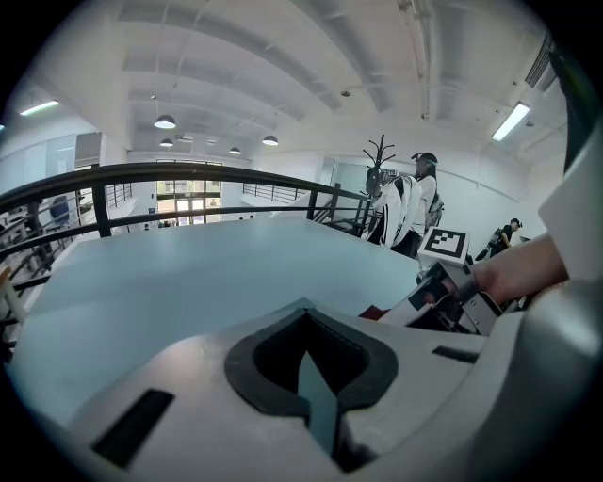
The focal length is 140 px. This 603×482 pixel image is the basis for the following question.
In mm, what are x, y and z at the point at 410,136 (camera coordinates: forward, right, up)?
(2662, 2771, 2629)

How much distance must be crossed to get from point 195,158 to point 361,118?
6471 mm

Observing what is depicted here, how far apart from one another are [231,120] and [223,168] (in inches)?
222.09

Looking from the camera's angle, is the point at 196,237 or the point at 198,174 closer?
the point at 196,237

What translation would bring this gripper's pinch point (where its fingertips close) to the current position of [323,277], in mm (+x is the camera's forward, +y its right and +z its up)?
(243, 45, -49)

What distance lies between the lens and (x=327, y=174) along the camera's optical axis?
192.69 inches

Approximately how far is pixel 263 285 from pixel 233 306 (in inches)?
3.11

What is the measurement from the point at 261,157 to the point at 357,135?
4.276m

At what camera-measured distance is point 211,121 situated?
3798 millimetres

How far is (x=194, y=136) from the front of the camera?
397.2 centimetres

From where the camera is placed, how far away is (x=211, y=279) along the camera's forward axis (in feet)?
0.880

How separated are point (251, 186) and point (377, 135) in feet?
18.598

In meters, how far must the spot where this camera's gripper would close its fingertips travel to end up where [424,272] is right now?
0.190

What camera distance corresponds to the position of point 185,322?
0.161m

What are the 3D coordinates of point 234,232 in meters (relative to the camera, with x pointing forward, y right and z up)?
(0.537, -0.276, 0.018)

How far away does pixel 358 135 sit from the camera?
3.432 m

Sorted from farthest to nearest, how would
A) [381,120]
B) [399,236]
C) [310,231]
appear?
[381,120]
[399,236]
[310,231]

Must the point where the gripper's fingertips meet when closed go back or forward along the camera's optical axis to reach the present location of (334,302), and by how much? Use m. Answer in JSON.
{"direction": "forward", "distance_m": 0.160}

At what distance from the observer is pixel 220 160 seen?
5.549 m

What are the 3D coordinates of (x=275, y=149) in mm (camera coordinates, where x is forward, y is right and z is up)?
(5250, -1126, 3655)

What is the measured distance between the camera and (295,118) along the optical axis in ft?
13.411

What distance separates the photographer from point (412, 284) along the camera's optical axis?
361 millimetres

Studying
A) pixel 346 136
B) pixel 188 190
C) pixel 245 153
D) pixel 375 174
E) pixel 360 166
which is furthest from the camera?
pixel 245 153

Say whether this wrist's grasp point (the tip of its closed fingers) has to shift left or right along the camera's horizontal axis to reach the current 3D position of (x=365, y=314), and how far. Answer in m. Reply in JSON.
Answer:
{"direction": "right", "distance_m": 0.076}

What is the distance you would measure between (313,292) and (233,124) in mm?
6575

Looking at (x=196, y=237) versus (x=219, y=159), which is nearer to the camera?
(x=196, y=237)
